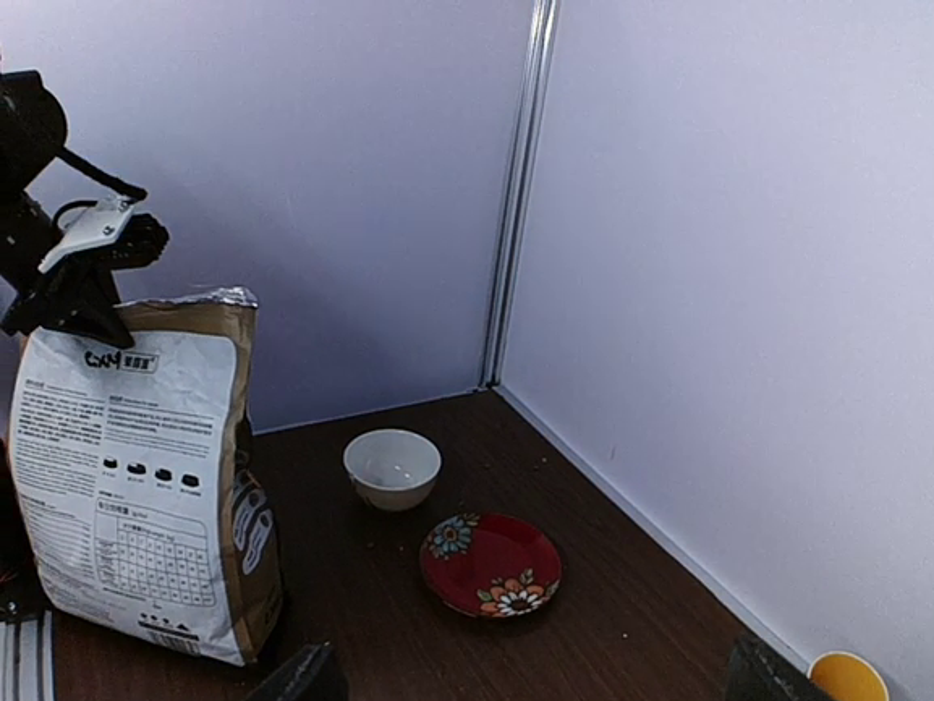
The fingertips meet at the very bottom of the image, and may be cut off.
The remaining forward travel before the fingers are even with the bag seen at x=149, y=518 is 8 inches.
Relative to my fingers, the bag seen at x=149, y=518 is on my left.
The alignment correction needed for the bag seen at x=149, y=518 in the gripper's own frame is 12 inches to the left and 6 inches down.
